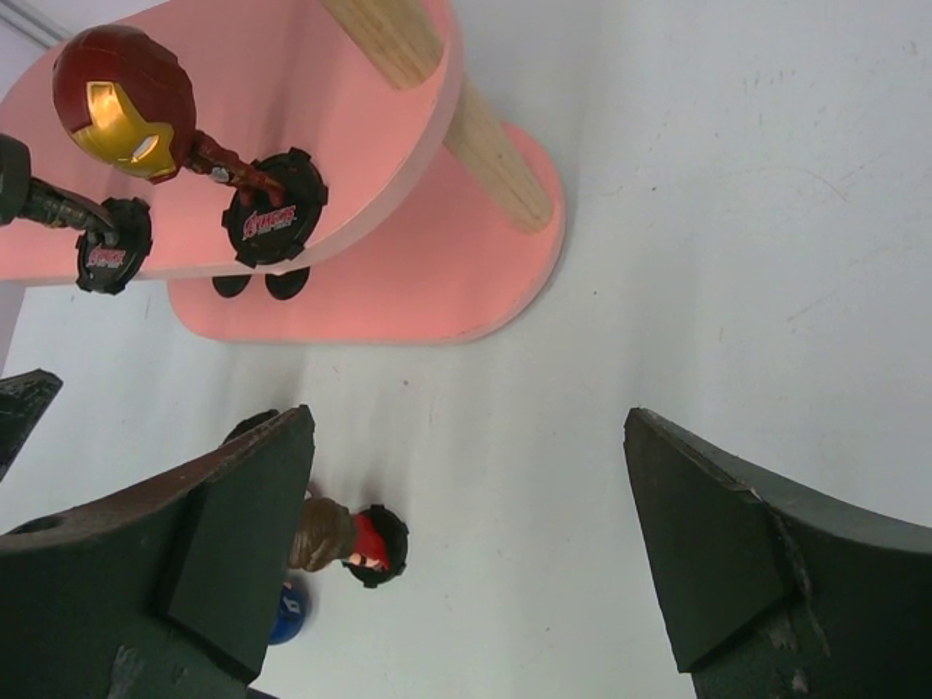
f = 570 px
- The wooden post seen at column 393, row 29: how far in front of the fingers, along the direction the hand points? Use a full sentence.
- Projected onto the approach axis, the distance from the fingertips to the wooden post seen at column 393, row 29 comes to 6.2 inches.
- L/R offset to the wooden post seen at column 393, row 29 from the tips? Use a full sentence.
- Relative to the jaws, the side-to-side position of the wooden post seen at column 393, row 29 is 1.2 inches left.
